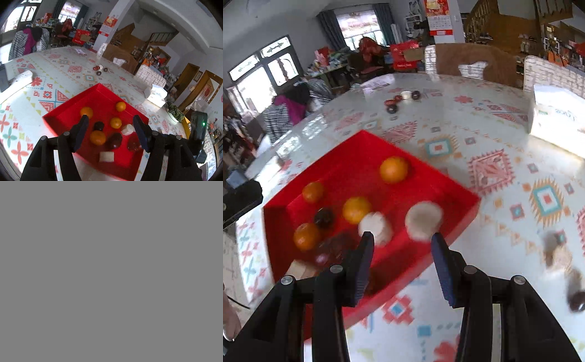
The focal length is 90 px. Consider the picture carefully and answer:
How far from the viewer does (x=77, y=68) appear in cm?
40.4

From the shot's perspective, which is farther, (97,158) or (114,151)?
(114,151)

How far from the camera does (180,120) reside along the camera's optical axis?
1.466 feet

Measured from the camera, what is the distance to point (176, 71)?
3493 mm

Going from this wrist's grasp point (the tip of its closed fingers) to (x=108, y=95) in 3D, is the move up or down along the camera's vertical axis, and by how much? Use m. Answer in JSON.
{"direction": "up", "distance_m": 0.027}

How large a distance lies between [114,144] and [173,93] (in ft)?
13.305

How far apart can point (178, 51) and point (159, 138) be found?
5456 mm

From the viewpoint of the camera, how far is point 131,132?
219 mm

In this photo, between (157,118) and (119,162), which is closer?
(119,162)

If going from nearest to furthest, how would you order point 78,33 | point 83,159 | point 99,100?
point 83,159, point 99,100, point 78,33

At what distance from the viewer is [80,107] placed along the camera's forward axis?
0.238m

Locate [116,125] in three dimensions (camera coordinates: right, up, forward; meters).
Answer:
(0.015, -0.088, 0.224)

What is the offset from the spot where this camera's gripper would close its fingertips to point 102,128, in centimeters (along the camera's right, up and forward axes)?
(-2.2, -5.2, 7.1)

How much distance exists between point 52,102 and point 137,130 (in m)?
0.231

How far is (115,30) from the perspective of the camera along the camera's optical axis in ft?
7.192

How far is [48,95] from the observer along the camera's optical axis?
0.212 metres

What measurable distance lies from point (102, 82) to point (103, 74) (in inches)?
3.14

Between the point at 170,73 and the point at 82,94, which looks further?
the point at 170,73

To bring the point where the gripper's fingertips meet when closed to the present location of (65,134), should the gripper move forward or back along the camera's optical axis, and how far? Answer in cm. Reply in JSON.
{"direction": "back", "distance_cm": 6.1}

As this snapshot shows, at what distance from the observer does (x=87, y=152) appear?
0.500ft

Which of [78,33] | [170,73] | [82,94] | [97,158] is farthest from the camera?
[170,73]

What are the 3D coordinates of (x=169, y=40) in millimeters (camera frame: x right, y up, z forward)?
(3262, 2998, 3254)

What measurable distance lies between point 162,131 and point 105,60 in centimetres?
66.7

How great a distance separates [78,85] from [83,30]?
105.93 inches

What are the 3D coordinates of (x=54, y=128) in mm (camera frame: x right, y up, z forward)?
(-131, -80, 153)

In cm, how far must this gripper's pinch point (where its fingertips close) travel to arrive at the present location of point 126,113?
19.5

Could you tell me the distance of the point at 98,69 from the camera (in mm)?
491
